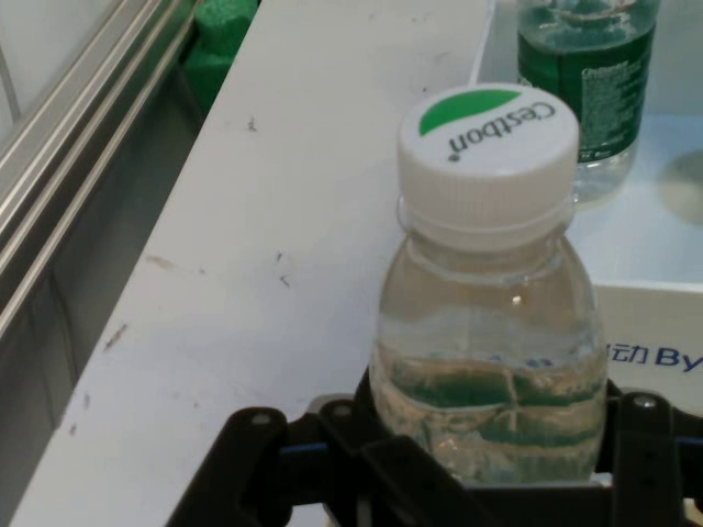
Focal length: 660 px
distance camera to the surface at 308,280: 365 mm.
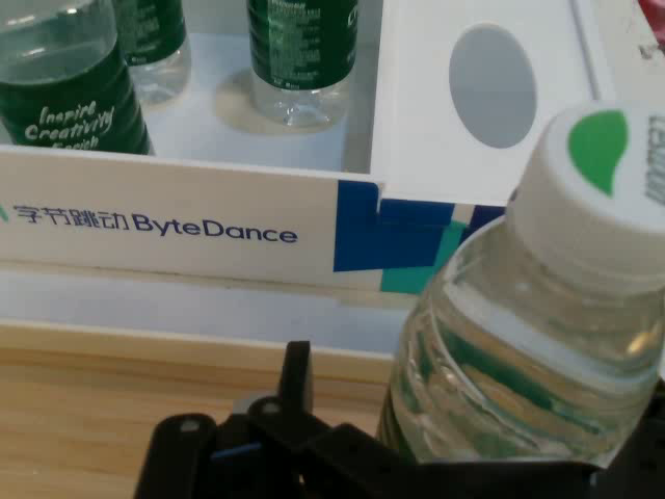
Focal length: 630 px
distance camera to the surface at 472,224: 261 mm.
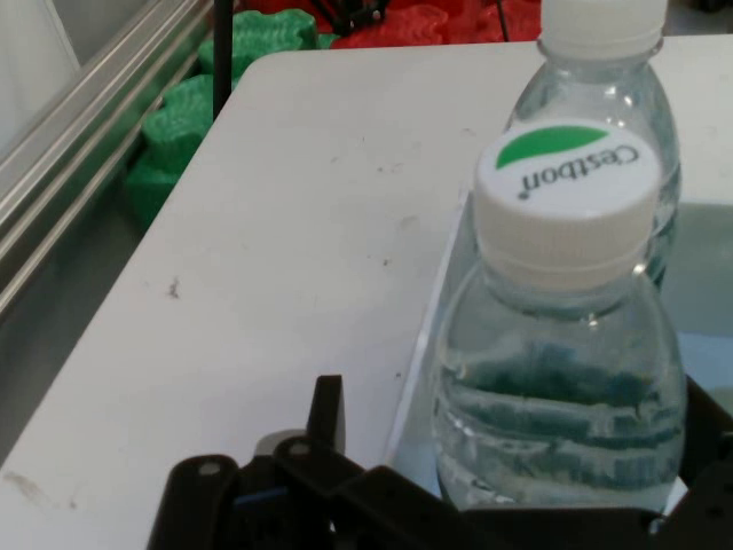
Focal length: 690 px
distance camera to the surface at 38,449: 329 mm.
